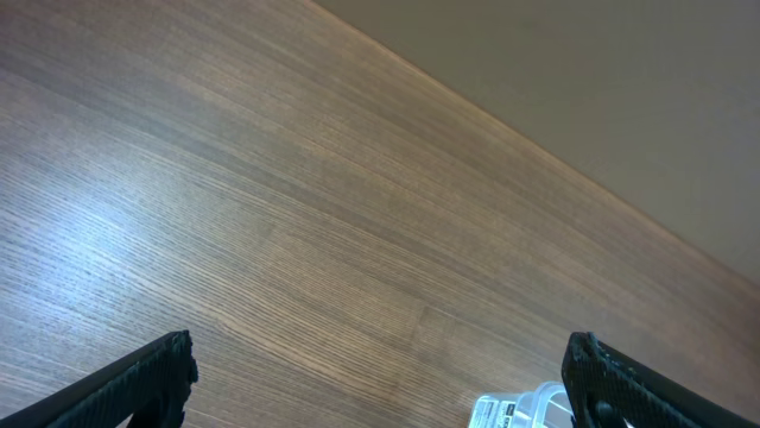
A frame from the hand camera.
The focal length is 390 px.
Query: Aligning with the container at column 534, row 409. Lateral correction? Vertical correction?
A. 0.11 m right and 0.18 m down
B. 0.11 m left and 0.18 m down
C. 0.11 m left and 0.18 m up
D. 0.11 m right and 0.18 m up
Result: A.
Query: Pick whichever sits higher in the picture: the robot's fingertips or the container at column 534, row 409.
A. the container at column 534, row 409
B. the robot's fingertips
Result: B.
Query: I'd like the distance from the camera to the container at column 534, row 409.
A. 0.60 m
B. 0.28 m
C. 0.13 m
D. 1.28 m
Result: B.
